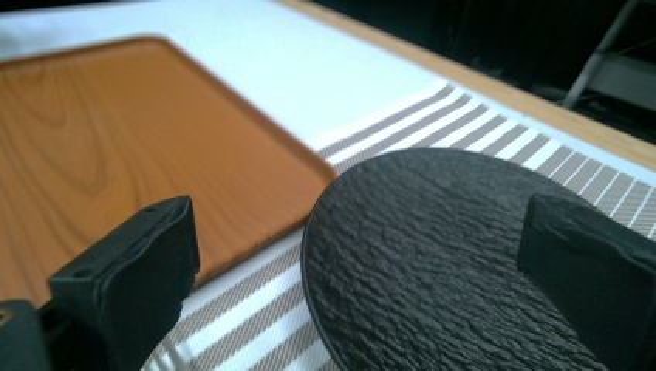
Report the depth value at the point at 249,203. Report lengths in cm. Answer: 24.6 cm
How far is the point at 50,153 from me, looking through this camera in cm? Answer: 27.4 cm
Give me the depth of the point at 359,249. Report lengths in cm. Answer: 20.8 cm
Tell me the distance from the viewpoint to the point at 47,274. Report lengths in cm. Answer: 19.6 cm
